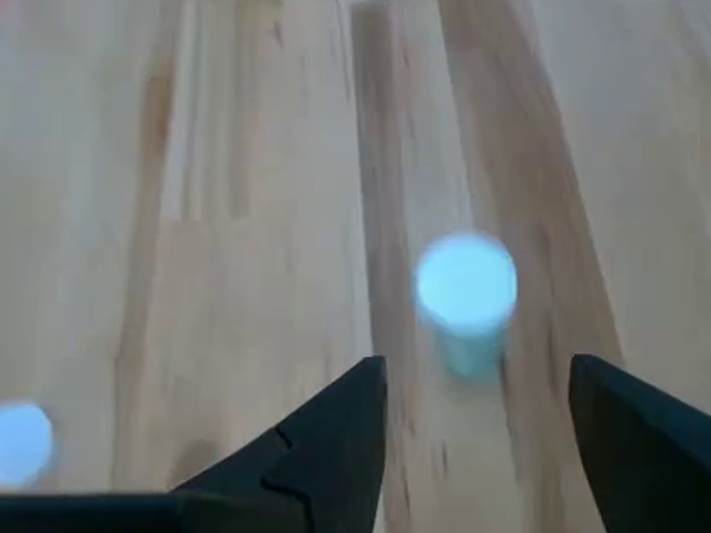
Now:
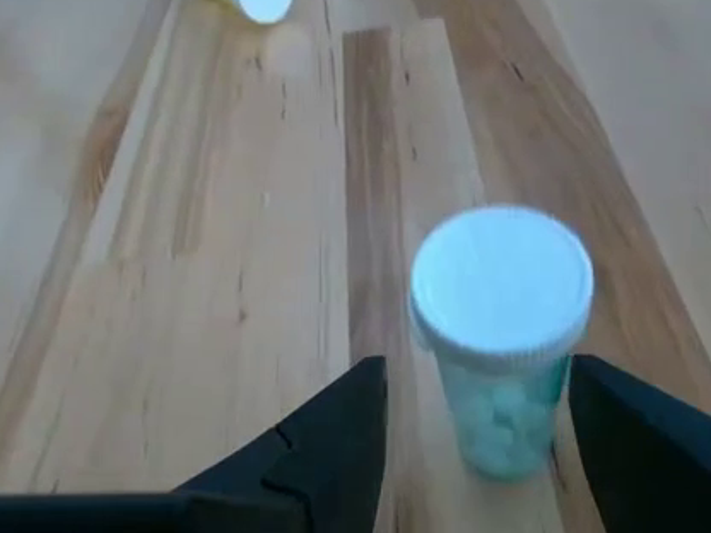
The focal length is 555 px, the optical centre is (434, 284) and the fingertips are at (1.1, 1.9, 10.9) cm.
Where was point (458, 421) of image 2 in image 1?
[443, 350]
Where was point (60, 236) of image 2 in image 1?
[139, 196]
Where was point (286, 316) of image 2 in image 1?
[323, 276]
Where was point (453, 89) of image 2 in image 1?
[444, 75]
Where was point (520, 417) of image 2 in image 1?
[479, 348]
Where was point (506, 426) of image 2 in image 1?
[471, 353]
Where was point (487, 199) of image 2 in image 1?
[467, 179]
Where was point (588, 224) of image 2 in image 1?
[540, 197]
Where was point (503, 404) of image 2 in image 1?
[470, 343]
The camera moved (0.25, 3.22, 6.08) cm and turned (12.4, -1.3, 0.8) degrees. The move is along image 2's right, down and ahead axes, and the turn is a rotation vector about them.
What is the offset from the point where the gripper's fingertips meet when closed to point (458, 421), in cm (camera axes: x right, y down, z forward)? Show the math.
Same point in image 1: (443, 350)
Lens distortion: small
With the camera's turn undone = (443, 350) rotated by (-12.4, 1.3, -0.8) degrees = (458, 477)
Disparity in y = 477 - 421 = 56 px
Pixels from centre = 477 - 284 = 193 px
Depth = (focal length * move down - pixels from centre * move ahead) / disparity = (555 * 3.22 - 193 * 6.08) / 56 = (1787.1 - 1173.44) / 56 = 613.66 / 56 = 11.0 cm
Right of the camera = (x - centre x) * depth / focal length = (458 - 434) * 11.0 / 555 = 0.5 cm
Down from the camera = (y - centre y) * depth / focal length = (421 - 284) * 11.0 / 555 = 2.7 cm
Offset = (right, down, depth) - fingertips = (0.5, 2.7, 11.0) - (1.1, 1.9, 10.9) = (-0.6, 0.8, 0.1) cm
Between the fingers? yes
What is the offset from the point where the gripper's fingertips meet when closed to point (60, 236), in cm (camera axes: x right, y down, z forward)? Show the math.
Same point in image 1: (139, 196)
Lens distortion: small
With the camera's turn undone = (139, 196) rotated by (-12.4, 1.3, -0.8) degrees = (157, 321)
Disparity in x = 157 - 60 = 97 px
Pixels from centre = 157 - 434 = -277 px
Depth = (focal length * move right - pixels from centre * move ahead) / disparity = (555 * 0.25 - (-277) * 6.08) / 97 = (138.75 - (-1684.16)) / 97 = 1822.91 / 97 = 18.8 cm
Right of the camera = (x - centre x) * depth / focal length = (60 - 434) * 18.8 / 555 = -12.7 cm
Down from the camera = (y - centre y) * depth / focal length = (236 - 284) * 18.8 / 555 = -1.6 cm
Offset = (right, down, depth) - fingertips = (-12.7, -1.6, 18.8) - (1.1, 1.9, 10.9) = (-13.8, -3.5, 7.9) cm
Between the fingers? no
